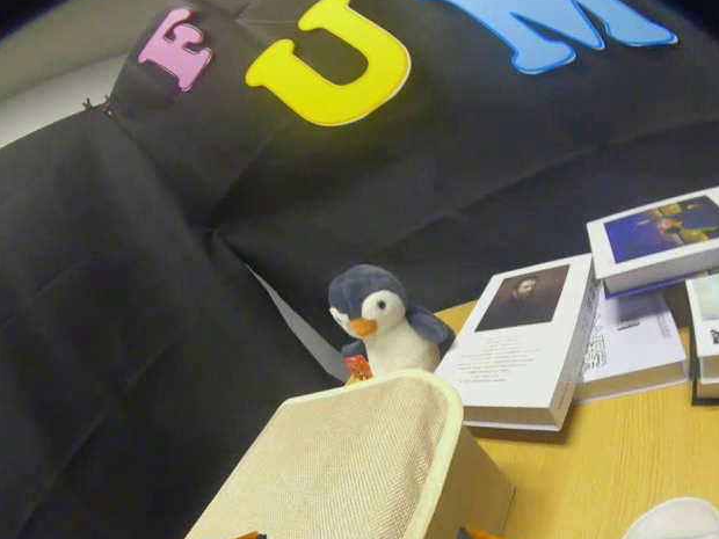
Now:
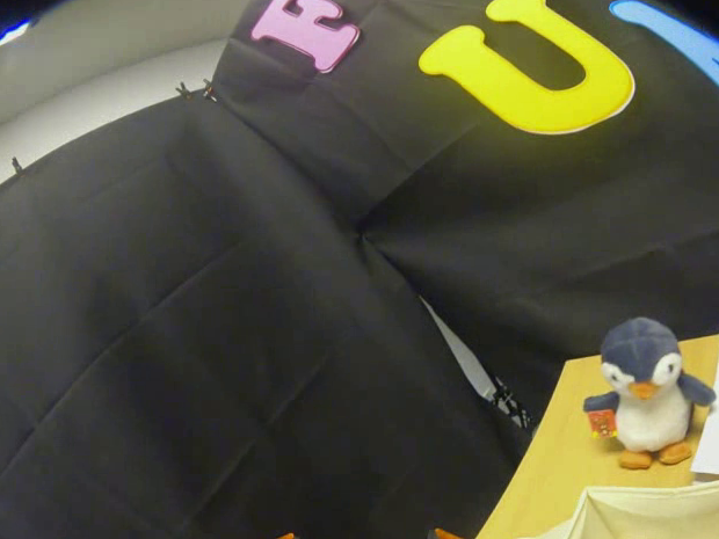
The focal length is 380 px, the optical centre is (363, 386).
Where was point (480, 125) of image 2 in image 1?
[289, 125]
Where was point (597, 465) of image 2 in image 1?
hidden
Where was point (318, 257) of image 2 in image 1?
[167, 249]
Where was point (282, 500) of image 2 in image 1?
[133, 460]
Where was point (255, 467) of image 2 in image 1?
[108, 431]
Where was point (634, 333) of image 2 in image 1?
[347, 276]
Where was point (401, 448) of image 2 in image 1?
[241, 416]
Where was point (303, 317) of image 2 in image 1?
[151, 300]
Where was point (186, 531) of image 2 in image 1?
[54, 487]
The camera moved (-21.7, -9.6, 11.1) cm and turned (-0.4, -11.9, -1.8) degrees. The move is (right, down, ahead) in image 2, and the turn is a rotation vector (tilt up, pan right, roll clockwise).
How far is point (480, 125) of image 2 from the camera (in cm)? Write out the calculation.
In image 1: (289, 125)
Lens distortion: too large to triangulate
Depth ~ 51.0 cm
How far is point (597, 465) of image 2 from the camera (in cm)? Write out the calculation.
In image 1: hidden, so can't triangulate
Depth ~ 50.3 cm
